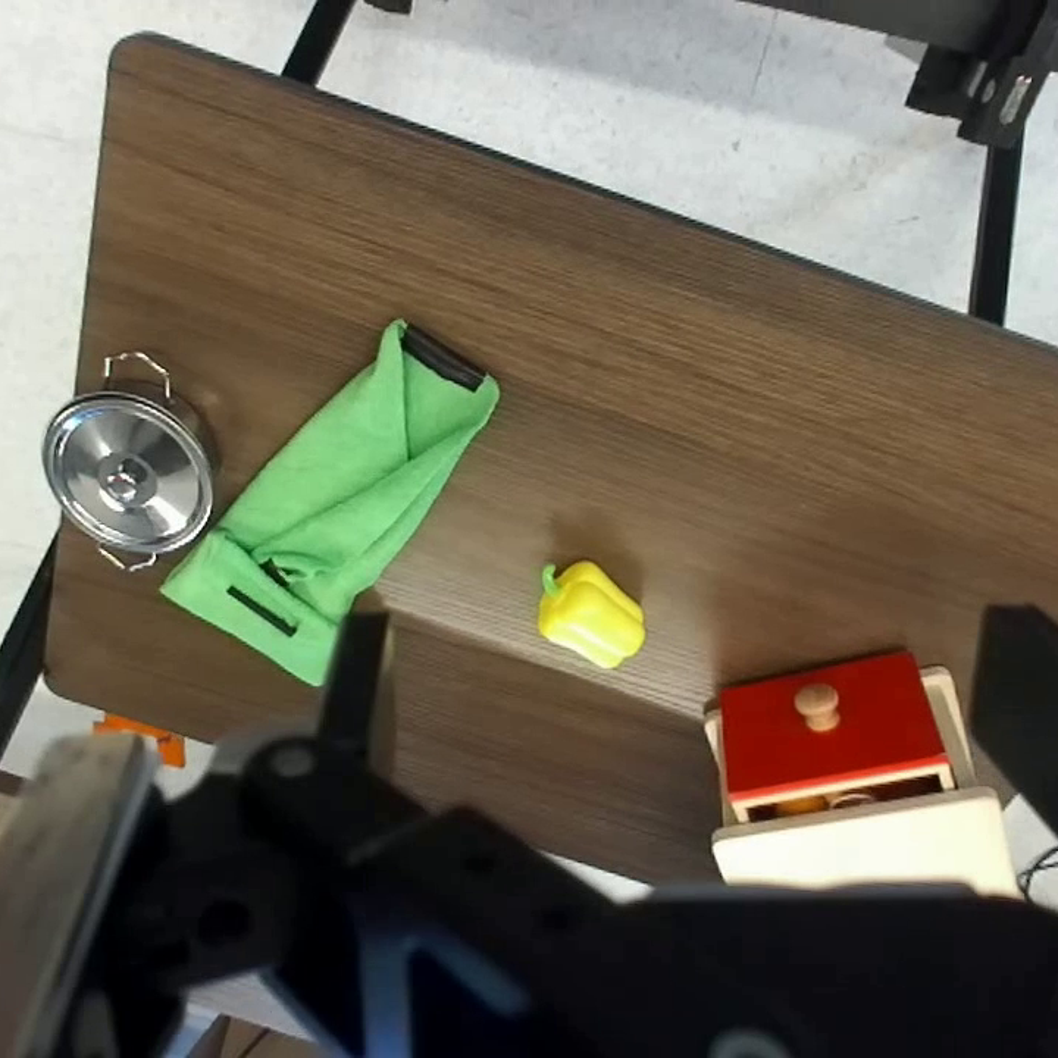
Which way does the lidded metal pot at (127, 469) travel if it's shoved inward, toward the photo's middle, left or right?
right

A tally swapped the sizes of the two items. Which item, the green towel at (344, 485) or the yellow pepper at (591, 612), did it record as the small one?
the green towel

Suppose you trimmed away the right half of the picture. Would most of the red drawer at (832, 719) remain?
no

